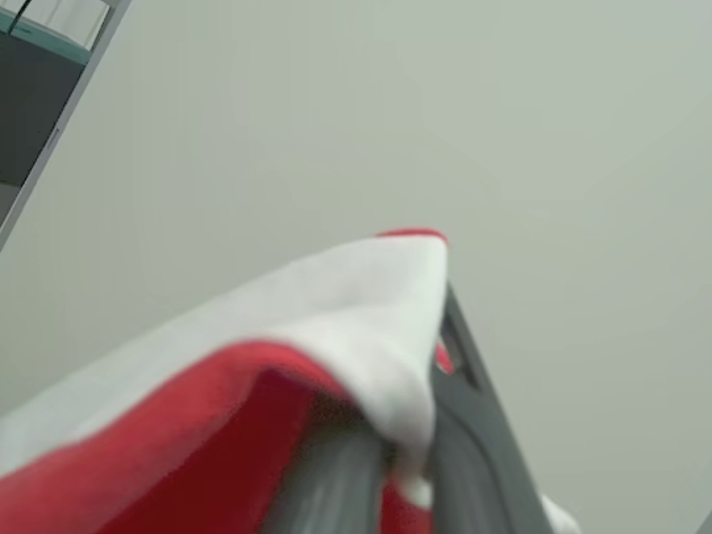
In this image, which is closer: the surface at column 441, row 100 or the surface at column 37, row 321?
The surface at column 441, row 100 is nearer.

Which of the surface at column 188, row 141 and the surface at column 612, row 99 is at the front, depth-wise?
Going with the surface at column 612, row 99.

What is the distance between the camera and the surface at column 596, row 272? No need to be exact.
That's 60 centimetres.

